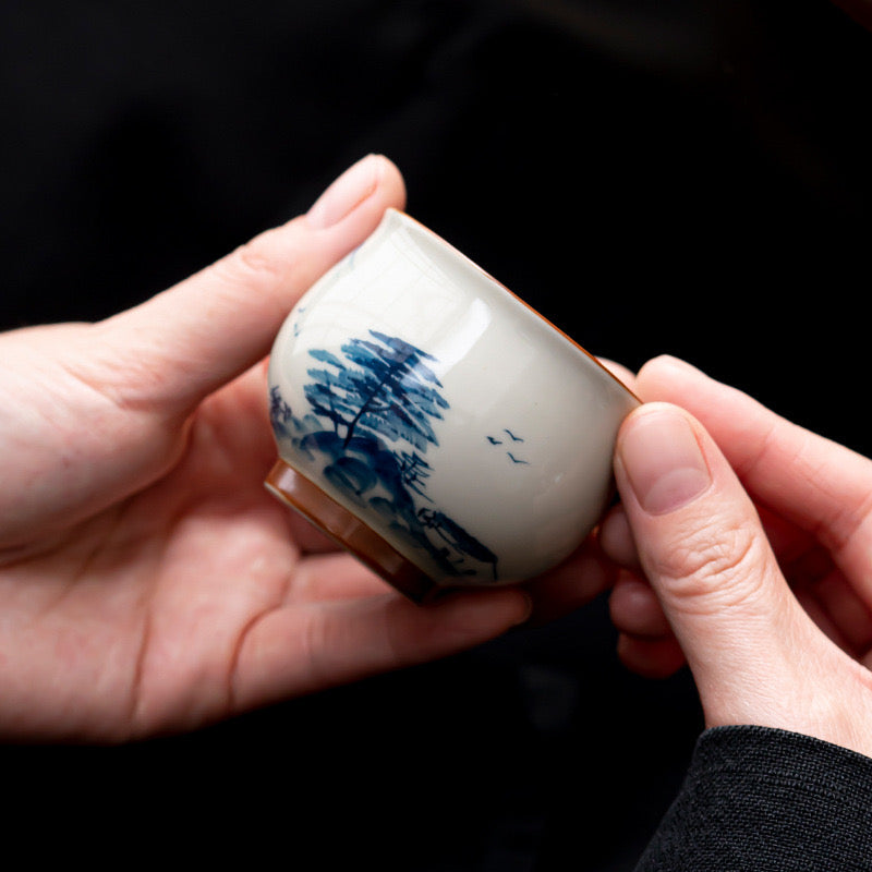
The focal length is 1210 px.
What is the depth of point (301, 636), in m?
0.294
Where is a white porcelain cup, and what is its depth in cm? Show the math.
Position in the image: (439, 419)
Edges: (312, 288), (570, 553)
Apparent span = √((570 − 312)² + (553 − 288)²) = 370 px
Actual span ≈ 6.8 cm
Distance from the camera = focal length × actual span / apparent span = 1210 × 6.8 / 370 = 22.2 cm
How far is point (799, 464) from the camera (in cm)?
27.7
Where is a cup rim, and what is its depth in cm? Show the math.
Position in the image: (503, 287)
Edges: (389, 206), (640, 398)
Apparent span = √((640 − 389)² + (398 − 206)²) = 316 px
Actual span ≈ 5.8 cm
Distance from the camera = focal length × actual span / apparent span = 1210 × 5.8 / 316 = 22.2 cm
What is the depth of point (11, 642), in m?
0.280
